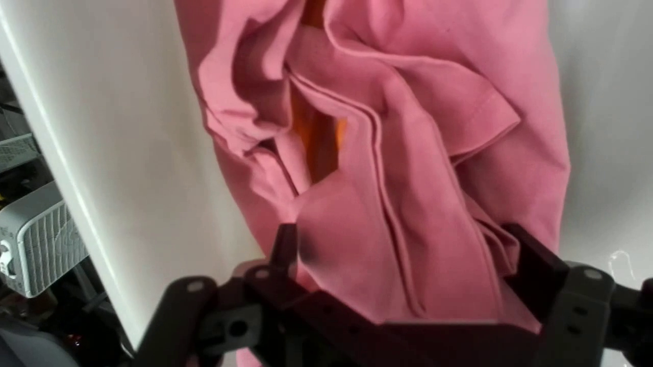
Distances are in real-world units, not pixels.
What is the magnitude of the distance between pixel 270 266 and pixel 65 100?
0.082 metres

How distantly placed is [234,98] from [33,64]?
0.058m

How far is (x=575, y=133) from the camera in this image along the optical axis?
0.509 feet

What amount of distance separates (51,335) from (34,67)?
2.484m

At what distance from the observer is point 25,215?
4.940 ft

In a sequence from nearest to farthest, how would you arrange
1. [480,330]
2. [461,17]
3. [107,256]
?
[480,330]
[461,17]
[107,256]

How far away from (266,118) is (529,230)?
110 mm

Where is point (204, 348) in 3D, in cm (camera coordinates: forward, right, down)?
(8.9, -2.9, 3.9)

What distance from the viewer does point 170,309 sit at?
0.319ft

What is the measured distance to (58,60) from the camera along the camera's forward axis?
0.370 feet

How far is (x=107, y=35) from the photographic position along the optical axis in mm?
125

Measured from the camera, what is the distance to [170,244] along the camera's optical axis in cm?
17.2

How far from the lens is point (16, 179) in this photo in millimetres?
2059

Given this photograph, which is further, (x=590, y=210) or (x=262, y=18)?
(x=590, y=210)

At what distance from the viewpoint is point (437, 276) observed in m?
0.134

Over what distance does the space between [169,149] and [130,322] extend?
0.261 feet

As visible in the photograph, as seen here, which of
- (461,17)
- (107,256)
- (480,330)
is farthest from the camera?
(107,256)

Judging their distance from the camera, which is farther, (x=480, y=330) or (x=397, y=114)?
(x=397, y=114)

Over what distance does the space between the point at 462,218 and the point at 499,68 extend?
0.053 m

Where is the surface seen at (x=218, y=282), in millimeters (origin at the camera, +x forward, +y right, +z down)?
(210, -61, 55)

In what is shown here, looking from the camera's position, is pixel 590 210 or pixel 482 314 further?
pixel 590 210

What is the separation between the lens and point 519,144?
13.7 cm

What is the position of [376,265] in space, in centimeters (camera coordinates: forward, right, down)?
(13.7, 1.8, 3.0)
